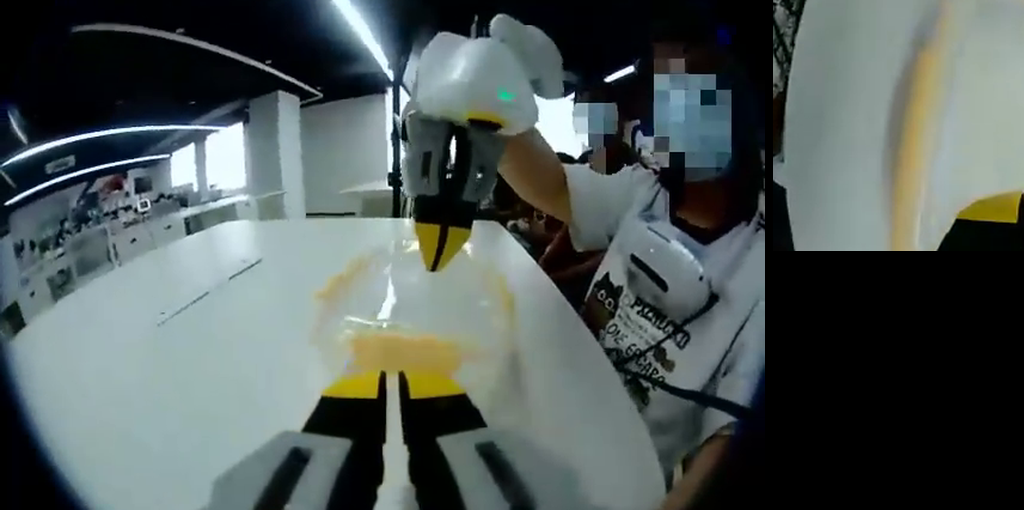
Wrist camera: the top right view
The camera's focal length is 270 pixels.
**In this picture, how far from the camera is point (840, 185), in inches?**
9.4 inches

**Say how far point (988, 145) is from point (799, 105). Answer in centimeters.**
16.4 centimeters

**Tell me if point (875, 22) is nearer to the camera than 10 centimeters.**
no

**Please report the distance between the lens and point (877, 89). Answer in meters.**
0.207 meters

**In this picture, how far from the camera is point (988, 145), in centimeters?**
19.1 centimeters

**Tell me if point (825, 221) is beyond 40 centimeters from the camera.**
no

